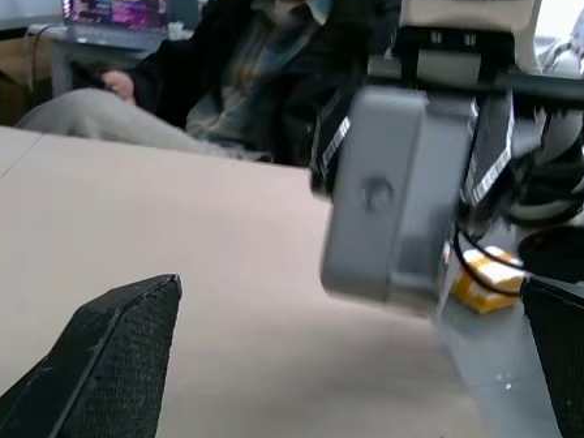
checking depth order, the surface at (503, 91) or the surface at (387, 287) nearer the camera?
When the surface at (503, 91) and the surface at (387, 287) are compared by distance to the camera, the closer is the surface at (387, 287).
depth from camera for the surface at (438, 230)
By my estimate, the surface at (438, 230) is 104 millimetres from the camera.
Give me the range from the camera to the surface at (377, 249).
From the viewpoint of this photo, the surface at (377, 249) is 105 millimetres away.
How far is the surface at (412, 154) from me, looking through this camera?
Measured from the camera, the surface at (412, 154) is 107 millimetres away.
